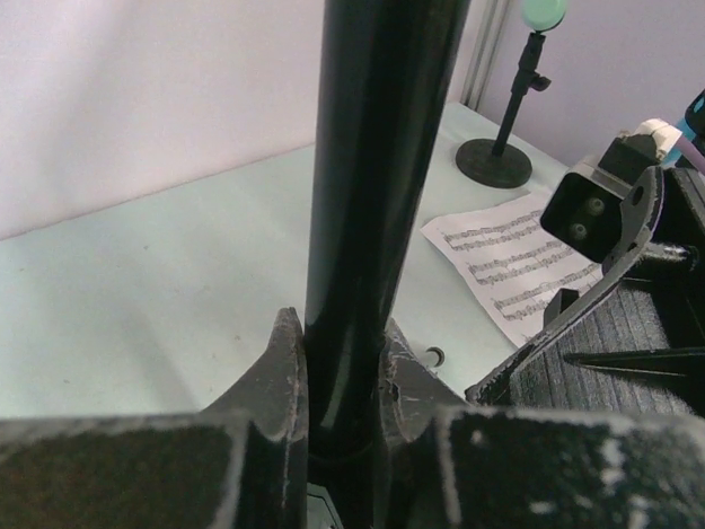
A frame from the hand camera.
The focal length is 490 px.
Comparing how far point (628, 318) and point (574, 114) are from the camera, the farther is point (574, 114).
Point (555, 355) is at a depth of 14 cm.
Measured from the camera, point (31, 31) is 43 cm away.
